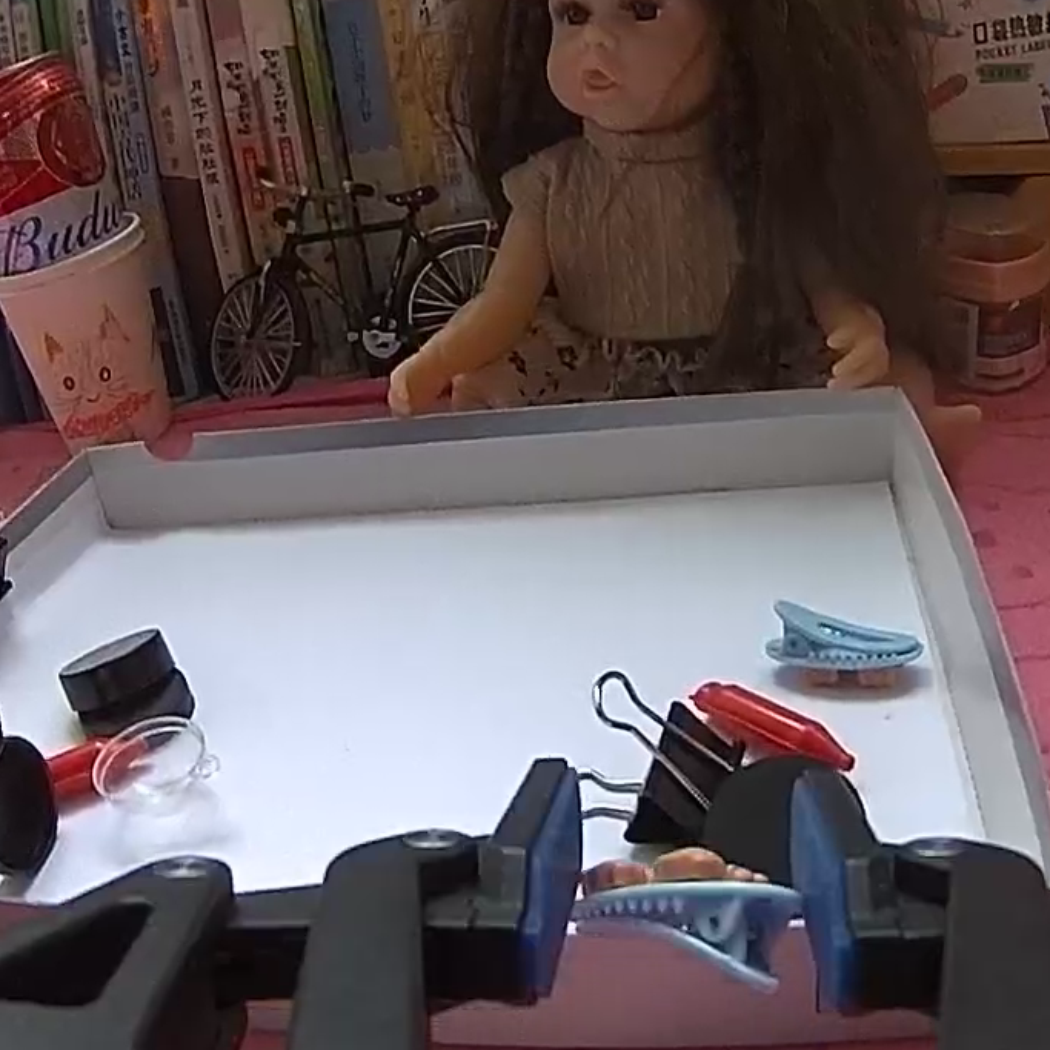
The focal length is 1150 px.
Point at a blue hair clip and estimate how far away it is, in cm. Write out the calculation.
Position in the image: (814, 640)
Opposite edges: (783, 632), (906, 665)
Size in pixels = √((906 − 783)² + (665 − 632)²) = 127 px
Real size ≈ 3.2 cm
Depth = focal length × real size / size in pixels = 1150 × 3.2 / 127 = 29.0 cm
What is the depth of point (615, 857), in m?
0.243
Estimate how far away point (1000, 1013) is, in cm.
6.8
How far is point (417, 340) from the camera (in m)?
0.518
